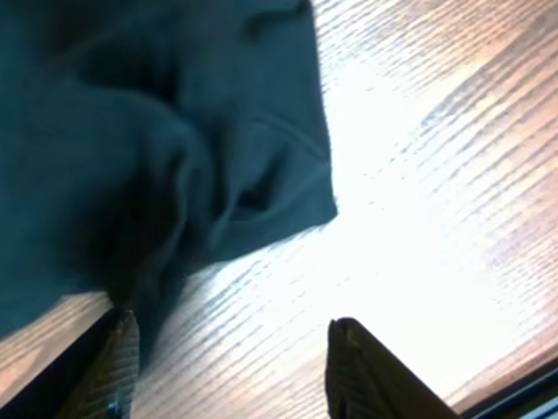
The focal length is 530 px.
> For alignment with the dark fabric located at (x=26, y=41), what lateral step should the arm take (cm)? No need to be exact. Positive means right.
-7
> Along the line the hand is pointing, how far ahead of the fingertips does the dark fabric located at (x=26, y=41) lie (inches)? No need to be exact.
5
